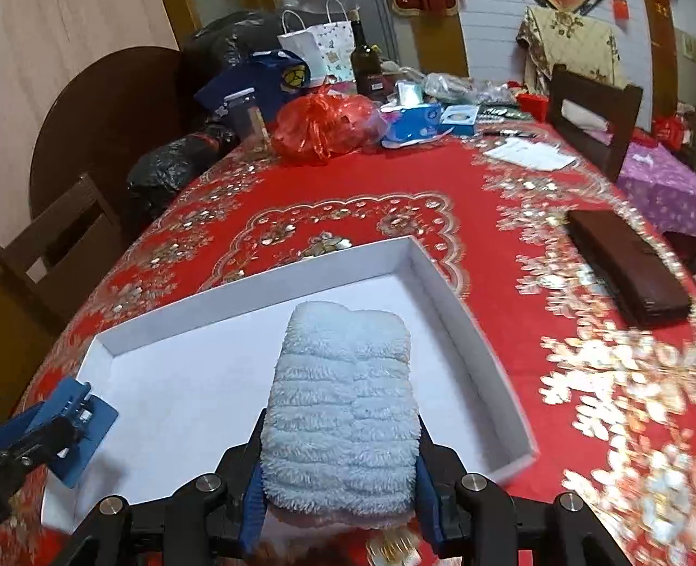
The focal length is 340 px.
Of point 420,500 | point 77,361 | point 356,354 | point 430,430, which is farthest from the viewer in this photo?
point 77,361

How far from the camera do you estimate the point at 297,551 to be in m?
0.136

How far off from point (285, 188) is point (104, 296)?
338 mm

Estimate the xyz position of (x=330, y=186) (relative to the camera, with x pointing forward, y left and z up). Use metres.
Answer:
(0.502, 0.025, 0.148)

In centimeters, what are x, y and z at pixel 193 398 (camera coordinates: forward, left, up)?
(23.2, 12.2, -8.8)

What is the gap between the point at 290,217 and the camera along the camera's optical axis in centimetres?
44.2

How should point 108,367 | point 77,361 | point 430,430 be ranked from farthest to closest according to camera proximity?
1. point 77,361
2. point 108,367
3. point 430,430

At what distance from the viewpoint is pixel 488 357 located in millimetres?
182

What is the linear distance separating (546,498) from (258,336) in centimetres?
24.4

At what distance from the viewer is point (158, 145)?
1.095 meters

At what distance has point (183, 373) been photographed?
256mm

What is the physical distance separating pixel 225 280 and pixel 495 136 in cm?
58.4

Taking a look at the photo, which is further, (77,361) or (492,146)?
(492,146)

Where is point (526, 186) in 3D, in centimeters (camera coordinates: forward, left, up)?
(40.7, -24.5, 14.1)

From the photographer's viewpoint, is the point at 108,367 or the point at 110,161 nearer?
the point at 108,367

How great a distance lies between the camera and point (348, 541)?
0.138m

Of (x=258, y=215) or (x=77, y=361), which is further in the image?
(x=258, y=215)

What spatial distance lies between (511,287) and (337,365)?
22.3 centimetres

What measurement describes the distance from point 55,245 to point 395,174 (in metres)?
0.866

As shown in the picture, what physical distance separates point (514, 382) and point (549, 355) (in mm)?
38

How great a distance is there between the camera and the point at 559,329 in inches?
8.63

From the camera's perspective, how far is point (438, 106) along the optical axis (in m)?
0.574

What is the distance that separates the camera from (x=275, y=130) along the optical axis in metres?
0.673
